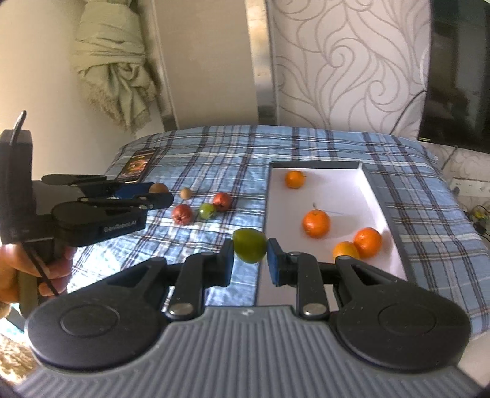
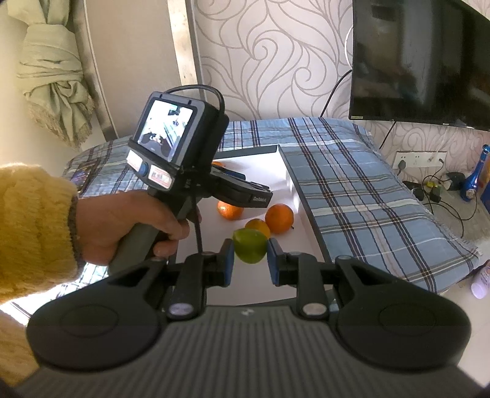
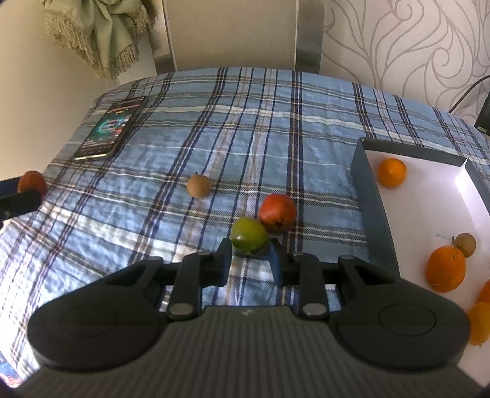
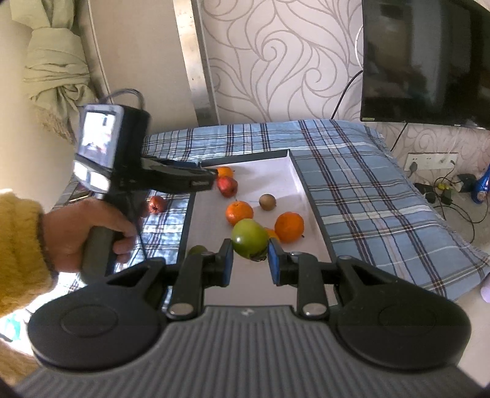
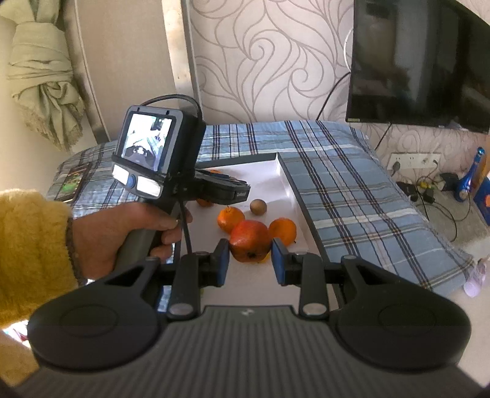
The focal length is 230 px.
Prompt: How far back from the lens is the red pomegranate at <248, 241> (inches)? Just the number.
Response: 5.3

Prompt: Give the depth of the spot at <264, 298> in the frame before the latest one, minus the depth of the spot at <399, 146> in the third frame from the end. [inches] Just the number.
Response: 1.4

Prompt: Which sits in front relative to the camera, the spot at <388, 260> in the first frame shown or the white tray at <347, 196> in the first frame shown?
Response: spot at <388, 260> in the first frame shown

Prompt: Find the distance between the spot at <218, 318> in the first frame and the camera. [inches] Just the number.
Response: 2.1

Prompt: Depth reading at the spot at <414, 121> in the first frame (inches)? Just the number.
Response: 23.4

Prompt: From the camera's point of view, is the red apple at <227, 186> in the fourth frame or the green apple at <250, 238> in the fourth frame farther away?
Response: red apple

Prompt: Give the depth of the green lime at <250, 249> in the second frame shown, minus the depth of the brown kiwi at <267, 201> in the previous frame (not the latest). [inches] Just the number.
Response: -8.1

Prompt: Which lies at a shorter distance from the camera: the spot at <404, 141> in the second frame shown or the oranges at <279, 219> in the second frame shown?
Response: oranges at <279, 219> in the second frame shown

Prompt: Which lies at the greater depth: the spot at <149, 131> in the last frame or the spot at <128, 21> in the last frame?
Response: spot at <128, 21> in the last frame

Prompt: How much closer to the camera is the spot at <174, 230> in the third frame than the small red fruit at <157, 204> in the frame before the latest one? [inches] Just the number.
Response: 7.2

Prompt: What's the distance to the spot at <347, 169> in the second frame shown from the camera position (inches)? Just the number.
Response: 16.8

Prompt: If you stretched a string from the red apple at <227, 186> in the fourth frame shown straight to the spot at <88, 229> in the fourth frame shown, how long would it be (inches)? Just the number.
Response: 9.4

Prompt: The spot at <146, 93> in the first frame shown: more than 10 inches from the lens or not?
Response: Yes

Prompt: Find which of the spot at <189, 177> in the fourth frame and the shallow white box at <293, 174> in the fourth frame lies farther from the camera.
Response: shallow white box at <293, 174> in the fourth frame

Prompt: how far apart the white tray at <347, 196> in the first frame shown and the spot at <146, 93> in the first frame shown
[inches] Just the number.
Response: 26.1

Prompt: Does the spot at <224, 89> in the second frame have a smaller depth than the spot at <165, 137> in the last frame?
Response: No

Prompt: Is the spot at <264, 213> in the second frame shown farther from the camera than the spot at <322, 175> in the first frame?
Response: No

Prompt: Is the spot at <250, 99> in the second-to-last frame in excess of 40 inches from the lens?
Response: No

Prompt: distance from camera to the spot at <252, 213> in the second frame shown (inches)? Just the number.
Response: 13.7

